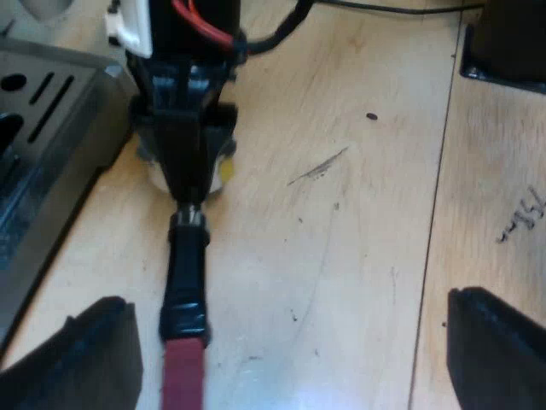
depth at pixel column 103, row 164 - 0.40 m
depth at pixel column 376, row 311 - 0.35 m
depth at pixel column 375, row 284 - 0.36 m
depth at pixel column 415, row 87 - 0.47 m
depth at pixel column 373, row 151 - 0.43 m
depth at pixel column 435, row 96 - 0.47 m
